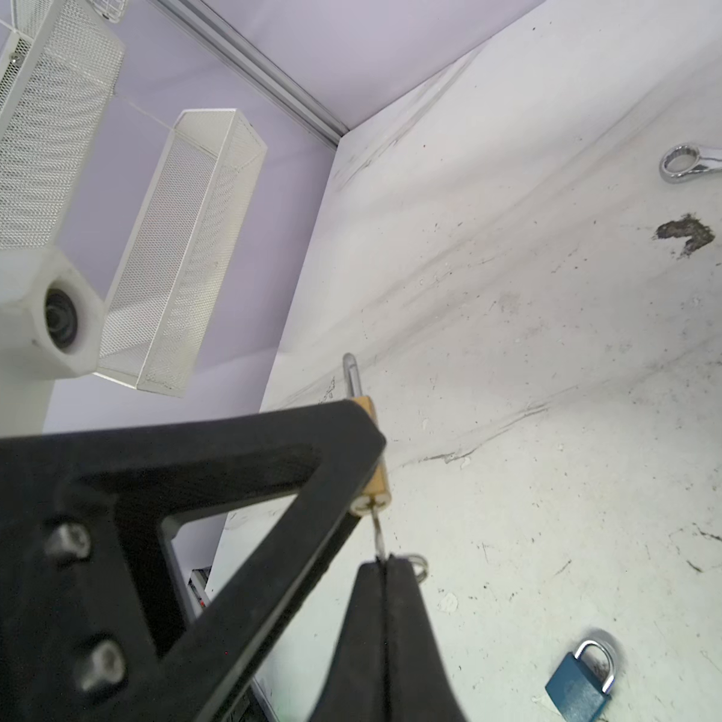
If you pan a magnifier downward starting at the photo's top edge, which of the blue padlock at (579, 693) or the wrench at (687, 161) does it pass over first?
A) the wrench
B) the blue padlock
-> A
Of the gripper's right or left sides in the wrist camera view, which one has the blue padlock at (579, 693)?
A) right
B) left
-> A
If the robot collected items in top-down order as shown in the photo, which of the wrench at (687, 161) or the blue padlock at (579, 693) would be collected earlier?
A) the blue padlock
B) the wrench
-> B
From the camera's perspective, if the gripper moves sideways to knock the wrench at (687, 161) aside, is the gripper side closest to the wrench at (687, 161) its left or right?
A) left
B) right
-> B
